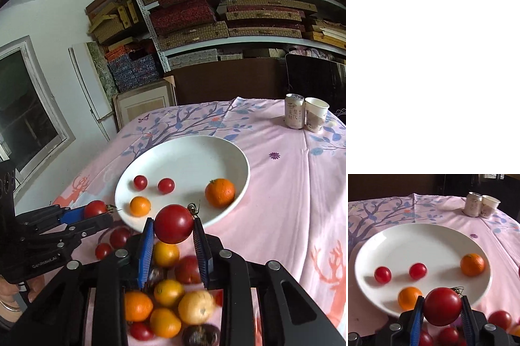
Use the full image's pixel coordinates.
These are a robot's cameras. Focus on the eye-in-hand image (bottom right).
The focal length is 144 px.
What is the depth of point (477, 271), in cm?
25.9
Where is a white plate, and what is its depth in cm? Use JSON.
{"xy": [421, 237], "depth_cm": 34.6}
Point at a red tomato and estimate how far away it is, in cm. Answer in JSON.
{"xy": [443, 306], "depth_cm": 10.1}
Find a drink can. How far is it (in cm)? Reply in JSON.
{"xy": [473, 204], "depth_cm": 50.3}
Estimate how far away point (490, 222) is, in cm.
52.0
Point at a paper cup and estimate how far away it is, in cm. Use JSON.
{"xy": [490, 205], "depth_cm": 50.6}
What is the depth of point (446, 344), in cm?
16.8
